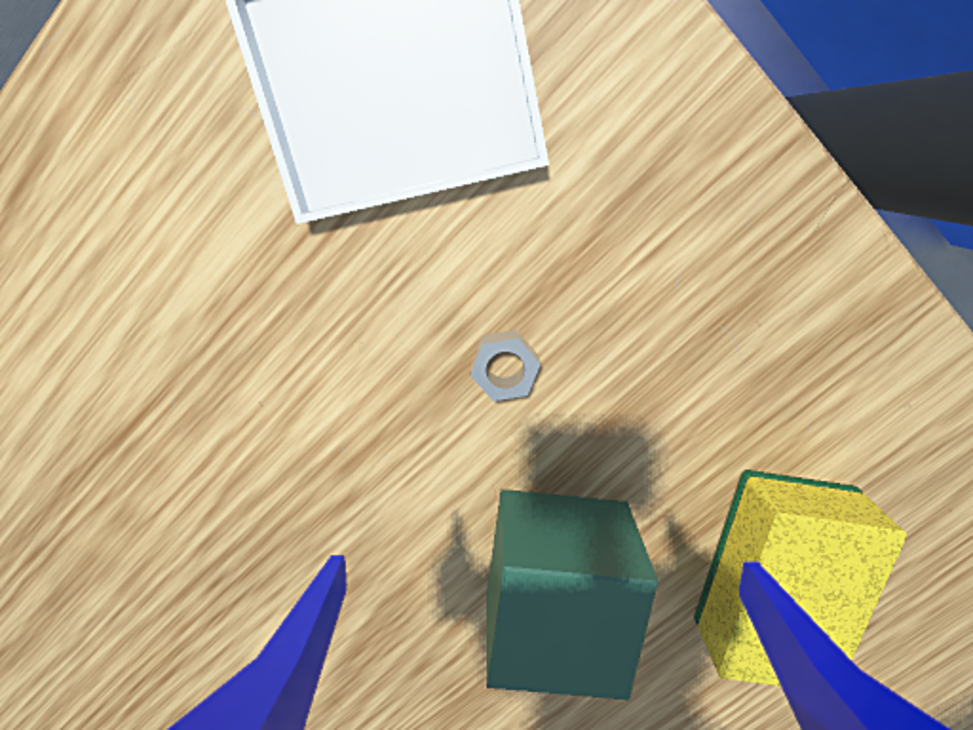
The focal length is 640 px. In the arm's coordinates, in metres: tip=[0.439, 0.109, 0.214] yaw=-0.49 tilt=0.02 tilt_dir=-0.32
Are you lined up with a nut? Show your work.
Nut: pixel (508, 383)
Where the gripper would land: (514, 361)
Gap right in the image ~ -0.003 m
Gap up in the image ~ -0.007 m
Image right, in the arm's axes = (cos(yaw), sin(yaw)) = (cos(-0.49), sin(-0.49)) = (0.882, -0.471)
Image up, in the arm's axes = (-sin(yaw), cos(yaw)) = (0.471, 0.882)
Move = gap right * image right + gap up * image up = -0.003 * (0.882, -0.471) + (-0.007) * (0.471, 0.882) = (-0.006, -0.005) m
Target = tip + move = (0.439, 0.109) + (-0.006, -0.005) = (0.433, 0.104) m
Length of the move = sqrt((-0.006)**2 + (-0.005)**2) = 0.008 m
Lined up (within 0.02 m)? 0.008 < 0.02, so yes
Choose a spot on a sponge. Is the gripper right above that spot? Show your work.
Sponge: pixel (806, 557)
Where the gripper would land: (514, 361)
Gap right in the image ~ 0.121 m
Gap up in the image ~ -0.072 m
Image right, in the arm's axes = (cos(yaw), sin(yaw)) = (cos(-0.49), sin(-0.49)) = (0.882, -0.471)
Image up, in the arm's axes = (-sin(yaw), cos(yaw)) = (0.471, 0.882)
Move = gap right * image right + gap up * image up = 0.121 * (0.882, -0.471) + (-0.072) * (0.471, 0.882) = (0.073, -0.120) m
Target = tip + move = (0.439, 0.109) + (0.073, -0.120) = (0.512, -0.011) m
Length of the move = sqrt(0.073**2 + (-0.120)**2) = 0.140 m
Lined up (within 0.02 m)? 0.140 >= 0.02, so no
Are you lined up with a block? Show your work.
Block: pixel (567, 595)
Where the gripper would land: (514, 361)
Gap right in the image ~ 0.019 m
Gap up in the image ~ -0.076 m
Image right, in the arm's axes = (cos(yaw), sin(yaw)) = (cos(-0.49), sin(-0.49)) = (0.882, -0.471)
Image up, in the arm's axes = (-sin(yaw), cos(yaw)) = (0.471, 0.882)
Move = gap right * image right + gap up * image up = 0.019 * (0.882, -0.471) + (-0.076) * (0.471, 0.882) = (-0.019, -0.076) m
Target = tip + move = (0.439, 0.109) + (-0.019, -0.076) = (0.420, 0.033) m
Length of the move = sqrt((-0.019)**2 + (-0.076)**2) = 0.078 m
Lined up (within 0.02 m)? 0.078 >= 0.02, so no
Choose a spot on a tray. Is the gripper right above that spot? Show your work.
Tray: pixel (390, 96)
Where the gripper would land: (514, 361)
Gap right in the image ~ -0.049 m
Gap up in the image ~ 0.107 m
Image right, in the arm's axes = (cos(yaw), sin(yaw)) = (cos(-0.49), sin(-0.49)) = (0.882, -0.471)
Image up, in the arm's axes = (-sin(yaw), cos(yaw)) = (0.471, 0.882)
Move = gap right * image right + gap up * image up = -0.049 * (0.882, -0.471) + 0.107 * (0.471, 0.882) = (0.007, 0.117) m
Target = tip + move = (0.439, 0.109) + (0.007, 0.117) = (0.446, 0.226) m
Length of the move = sqrt(0.007**2 + 0.117**2) = 0.117 m
Lined up (within 0.02 m)? 0.117 >= 0.02, so no
